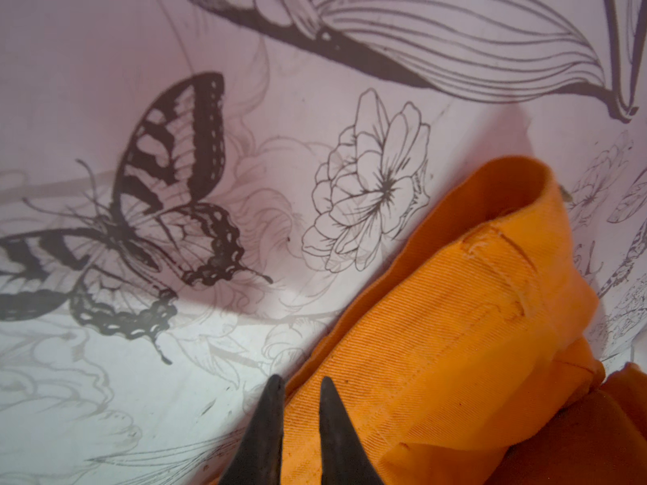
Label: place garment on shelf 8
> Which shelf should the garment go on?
Shelf 8
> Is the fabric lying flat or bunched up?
It is partly folded over and bunched up towards the right side.
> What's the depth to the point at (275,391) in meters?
0.084
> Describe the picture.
A piece of orange fabric lies folded on a pale surface printed with butterflies, flowers and leaves, with dark gripper jaws at the bottom edge.
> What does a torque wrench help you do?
It helps you tighten a bolt or nut to a set torque.
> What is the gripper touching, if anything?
The dark jaws are over or against the orange fabric, but they don't clearly grip it.
